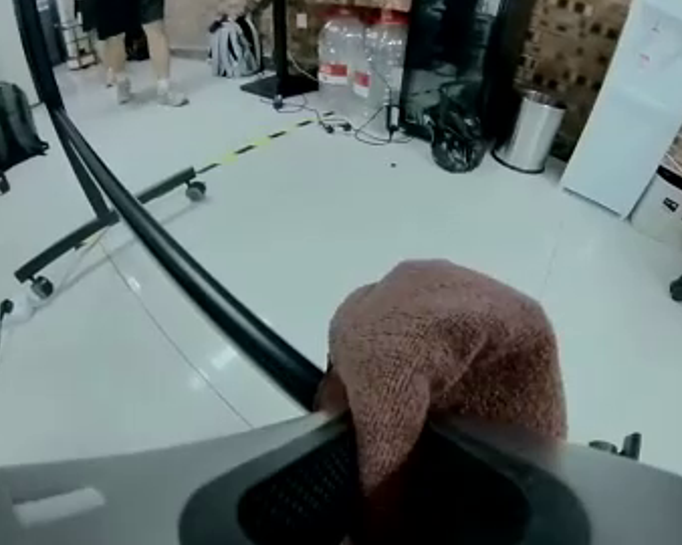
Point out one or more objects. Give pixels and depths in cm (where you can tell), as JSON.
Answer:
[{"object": "white water dispenser", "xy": [640, 89]}, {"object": "cloth", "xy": [444, 344], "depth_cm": 9.7}]

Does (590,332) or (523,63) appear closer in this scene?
(590,332)

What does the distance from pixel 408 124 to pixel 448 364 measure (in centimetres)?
128.2

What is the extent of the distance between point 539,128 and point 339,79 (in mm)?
875

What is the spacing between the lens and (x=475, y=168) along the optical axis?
1.019 metres

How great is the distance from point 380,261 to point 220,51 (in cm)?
205.4

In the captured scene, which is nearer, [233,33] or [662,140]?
[662,140]

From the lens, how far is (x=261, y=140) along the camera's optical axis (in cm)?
117.3

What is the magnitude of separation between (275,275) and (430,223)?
1.417ft

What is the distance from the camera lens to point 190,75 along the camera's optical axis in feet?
6.799

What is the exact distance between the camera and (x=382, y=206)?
2.813 feet

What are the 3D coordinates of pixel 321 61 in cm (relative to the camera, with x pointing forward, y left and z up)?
(125.5, 11.5, 96.5)

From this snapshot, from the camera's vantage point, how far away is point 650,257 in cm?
69.0

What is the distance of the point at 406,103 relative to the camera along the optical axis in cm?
113.4

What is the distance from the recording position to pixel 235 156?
1.088 meters

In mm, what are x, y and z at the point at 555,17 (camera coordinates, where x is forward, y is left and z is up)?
(821, -822, 1041)

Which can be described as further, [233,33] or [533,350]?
[233,33]

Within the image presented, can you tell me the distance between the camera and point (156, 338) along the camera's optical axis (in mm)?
593
